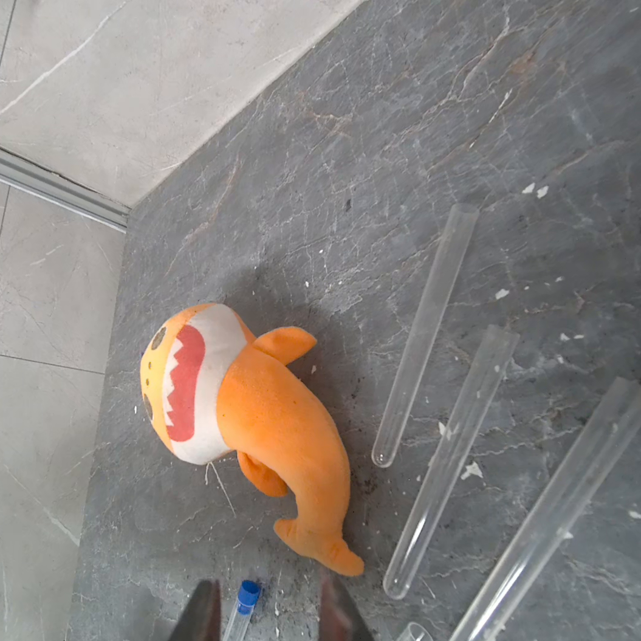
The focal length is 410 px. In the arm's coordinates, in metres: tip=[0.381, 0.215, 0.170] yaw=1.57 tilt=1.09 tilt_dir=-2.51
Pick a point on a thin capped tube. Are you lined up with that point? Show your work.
Thin capped tube: pixel (233, 637)
Going straight down, the gripper lands at: (519, 559)
Offset right in the image ≈ -0.231 m
Offset up in the image ≈ -0.071 m
Image right, in the arm's axes = (cos(yaw), sin(yaw)) = (cos(1.57), sin(1.57)) = (0.001, 1.000)
Image up, in the arm's axes = (-sin(yaw), cos(yaw)) = (-1.000, 0.001)
Move = offset right × image right + offset up × image up = -0.231 × (0.001, 1.000) + (-0.071) × (-1.000, 0.001) = (0.071, -0.231) m
Goal = tip + move = (0.381, 0.215) + (0.071, -0.231) = (0.452, -0.016) m
Distance to move = √(0.071² + (-0.231)²) = 0.242 m
Lined up (within 0.02 m)? 0.242 ≥ 0.02, so no
